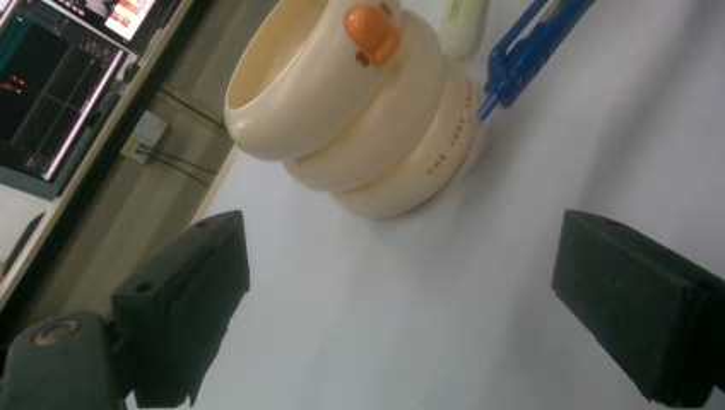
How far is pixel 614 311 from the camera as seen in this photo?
0.247 ft

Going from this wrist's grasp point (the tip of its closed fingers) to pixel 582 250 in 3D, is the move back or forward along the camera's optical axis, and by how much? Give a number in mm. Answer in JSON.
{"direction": "back", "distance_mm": 29}

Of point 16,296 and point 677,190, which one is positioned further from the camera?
point 16,296

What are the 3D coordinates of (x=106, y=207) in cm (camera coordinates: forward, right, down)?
(124.8, -86.9, 0.7)

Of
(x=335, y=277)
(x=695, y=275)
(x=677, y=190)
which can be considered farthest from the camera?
(x=335, y=277)

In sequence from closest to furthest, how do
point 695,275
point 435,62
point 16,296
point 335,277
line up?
point 695,275 → point 435,62 → point 335,277 → point 16,296

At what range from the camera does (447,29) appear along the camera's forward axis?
0.23 meters

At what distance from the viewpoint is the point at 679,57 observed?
142mm

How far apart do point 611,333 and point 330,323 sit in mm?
155

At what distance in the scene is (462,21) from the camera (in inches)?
8.85

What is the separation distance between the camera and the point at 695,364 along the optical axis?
62 mm

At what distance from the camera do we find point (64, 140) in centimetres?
135.0

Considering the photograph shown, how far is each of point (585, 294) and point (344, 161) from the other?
0.11 meters

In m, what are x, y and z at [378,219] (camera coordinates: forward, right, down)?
(0.219, 0.009, 0.008)

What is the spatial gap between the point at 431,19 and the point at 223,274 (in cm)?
25.9

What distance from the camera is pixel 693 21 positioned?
0.474 ft

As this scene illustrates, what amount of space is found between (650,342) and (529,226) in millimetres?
91

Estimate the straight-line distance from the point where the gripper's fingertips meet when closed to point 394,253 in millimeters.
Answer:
88

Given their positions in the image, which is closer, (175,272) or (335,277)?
(175,272)

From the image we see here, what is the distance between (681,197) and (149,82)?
4.905 feet

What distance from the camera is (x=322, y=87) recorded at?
137 mm

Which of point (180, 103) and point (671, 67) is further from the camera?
point (180, 103)

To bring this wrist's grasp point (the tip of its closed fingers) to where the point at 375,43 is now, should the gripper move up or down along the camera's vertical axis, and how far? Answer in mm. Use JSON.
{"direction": "up", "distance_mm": 66}

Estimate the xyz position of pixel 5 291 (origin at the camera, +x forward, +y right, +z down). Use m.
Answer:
(1.105, -1.069, 0.257)

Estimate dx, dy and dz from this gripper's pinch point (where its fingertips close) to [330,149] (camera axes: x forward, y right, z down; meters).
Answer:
(0.048, -0.024, -0.032)

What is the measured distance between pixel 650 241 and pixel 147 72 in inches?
58.79

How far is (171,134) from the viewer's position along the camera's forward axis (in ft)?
4.42
